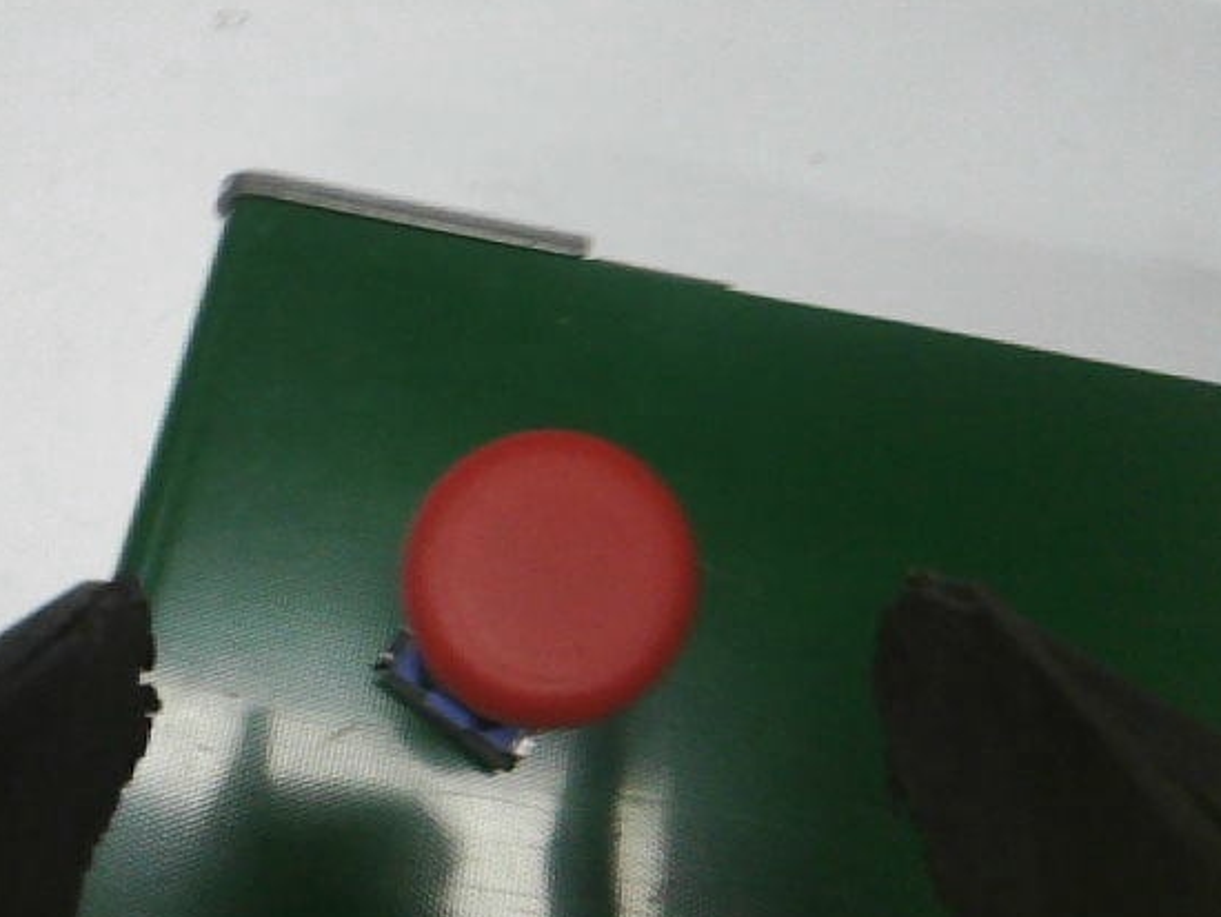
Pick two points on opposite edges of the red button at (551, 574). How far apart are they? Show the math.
Actual size ≈ 3.9 cm
Endpoints: (551, 431), (551, 727)
Size in the image = 727 - 431 = 296 px
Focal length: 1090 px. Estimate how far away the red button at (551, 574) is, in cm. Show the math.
Distance from the camera = focal length · actual size / size in the image = 1090 · 3.9 / 296 = 14.4 cm
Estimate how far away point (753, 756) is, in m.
0.202
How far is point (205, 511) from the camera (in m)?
0.206
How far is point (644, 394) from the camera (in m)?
0.224
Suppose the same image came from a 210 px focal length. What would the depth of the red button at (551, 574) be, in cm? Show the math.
Distance from the camera = focal length · actual size / size in the image = 210 · 3.9 / 296 = 2.8 cm
